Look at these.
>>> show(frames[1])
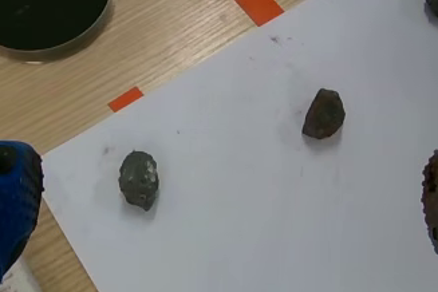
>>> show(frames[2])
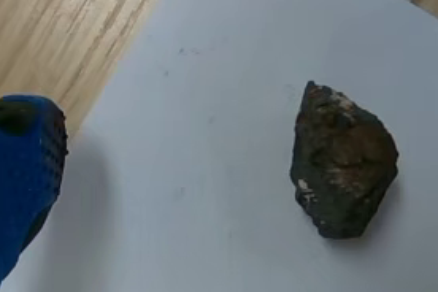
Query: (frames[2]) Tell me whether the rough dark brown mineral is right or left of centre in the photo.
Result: Right.
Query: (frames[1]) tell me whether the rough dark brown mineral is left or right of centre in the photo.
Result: Right.
